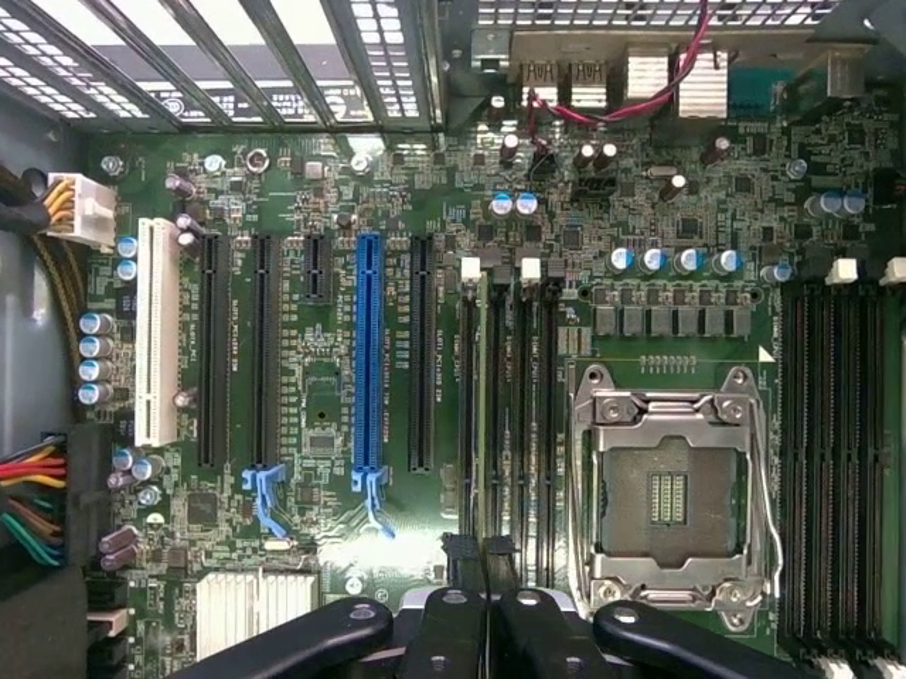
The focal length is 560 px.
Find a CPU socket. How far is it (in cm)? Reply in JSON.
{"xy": [671, 522], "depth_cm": 21.4}
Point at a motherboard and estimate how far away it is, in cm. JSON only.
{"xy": [581, 345], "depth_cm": 21.7}
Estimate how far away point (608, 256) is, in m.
0.212
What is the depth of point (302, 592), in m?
0.212
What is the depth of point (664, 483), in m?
0.214
